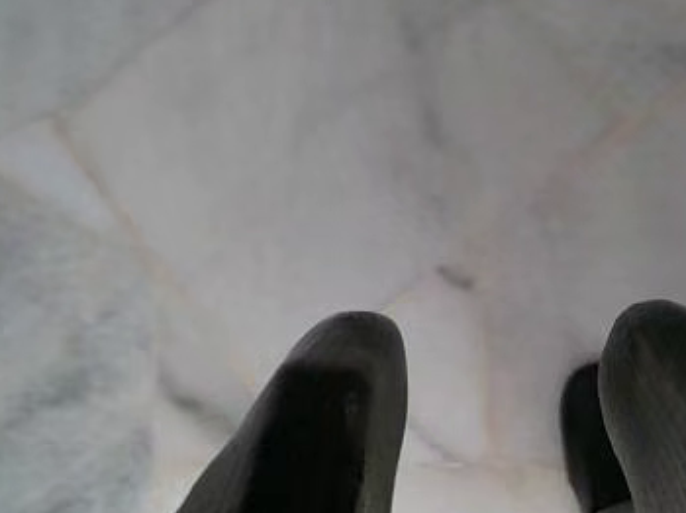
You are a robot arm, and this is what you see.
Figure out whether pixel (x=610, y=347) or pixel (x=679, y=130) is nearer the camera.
Pixel (x=610, y=347).
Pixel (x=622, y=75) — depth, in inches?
About 25 inches.
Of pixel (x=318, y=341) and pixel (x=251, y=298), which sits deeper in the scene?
Pixel (x=251, y=298).
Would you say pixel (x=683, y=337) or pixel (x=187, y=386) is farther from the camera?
Pixel (x=187, y=386).
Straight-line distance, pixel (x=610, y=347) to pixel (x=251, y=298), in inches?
About 24 inches.
